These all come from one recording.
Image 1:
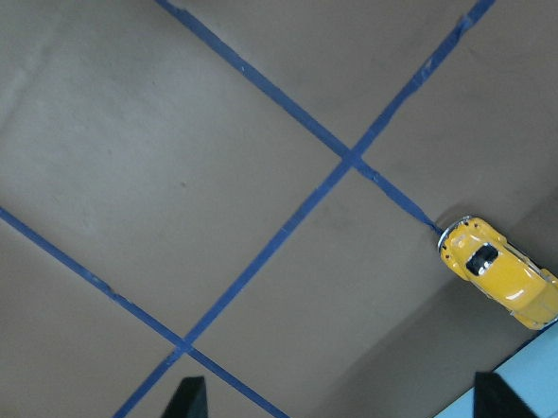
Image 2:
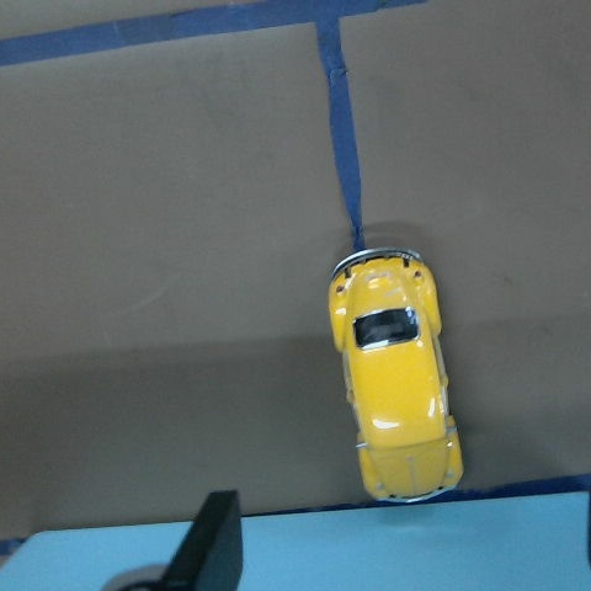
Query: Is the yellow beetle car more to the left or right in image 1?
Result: Right
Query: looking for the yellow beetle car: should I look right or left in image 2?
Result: Right
